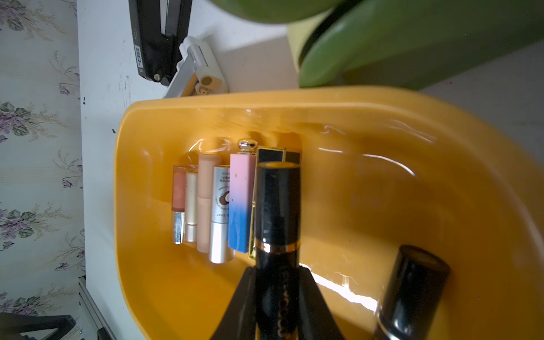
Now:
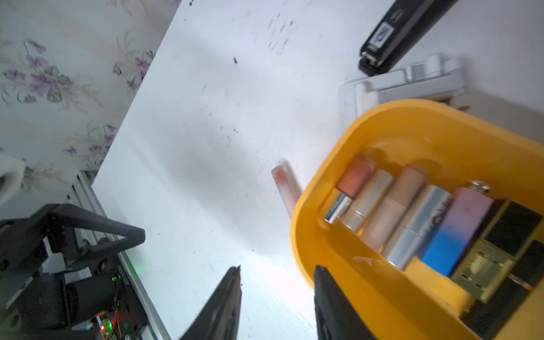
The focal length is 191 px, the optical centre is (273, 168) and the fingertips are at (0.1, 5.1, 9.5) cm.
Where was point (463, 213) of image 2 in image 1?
[235, 181]
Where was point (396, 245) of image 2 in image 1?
[213, 241]
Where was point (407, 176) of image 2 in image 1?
[201, 168]
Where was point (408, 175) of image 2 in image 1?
[201, 167]
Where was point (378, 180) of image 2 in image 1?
[189, 184]
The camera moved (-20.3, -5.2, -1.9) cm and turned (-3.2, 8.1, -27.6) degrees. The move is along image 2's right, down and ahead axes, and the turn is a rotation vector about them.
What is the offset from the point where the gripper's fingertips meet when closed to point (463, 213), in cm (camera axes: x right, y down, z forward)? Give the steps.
In image 1: (235, 181)
Lens distortion: small
Corrected for the turn = (235, 181) rotated by (3.2, -8.1, 27.6) degrees = (208, 145)
Parallax in x = 208 − 463 = -255 px
Pixels from centre = 208 − 273 = -65 px
Depth = (focal length × move right − pixels from centre × move ahead) ÷ parallax = (191 × (-20.3) − (-65) × (-1.9)) ÷ (-255) = (-3877.3 − 123.5) ÷ (-255) = -4000.8 ÷ (-255) = 15.7 cm
Right of the camera ≈ 15.6 cm
Down from the camera ≈ 3.5 cm
Offset = (right, down, depth) − fingertips = (15.6, 3.5, 15.7) − (0.1, 5.1, 9.5) = (15.5, -1.6, 6.2) cm
Between the fingers? no
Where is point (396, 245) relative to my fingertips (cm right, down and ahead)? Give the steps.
In image 1: (213, 241)
Lens distortion: small
Corrected for the turn = (213, 241) rotated by (3.2, -8.1, 27.6) degrees = (157, 190)
Parallax in x = 157 − 396 = -239 px
Pixels from centre = 157 − 273 = -116 px
Depth = (focal length × move right − pixels from centre × move ahead) ÷ parallax = (191 × (-20.3) − (-116) × (-1.9)) ÷ (-239) = (-3877.3 − 220.4) ÷ (-239) = -4097.7 ÷ (-239) = 17.1 cm
Right of the camera ≈ 11.0 cm
Down from the camera ≈ 6.4 cm
Offset = (right, down, depth) − fingertips = (11.0, 6.4, 17.1) − (0.1, 5.1, 9.5) = (10.9, 1.3, 7.6) cm
Between the fingers? no
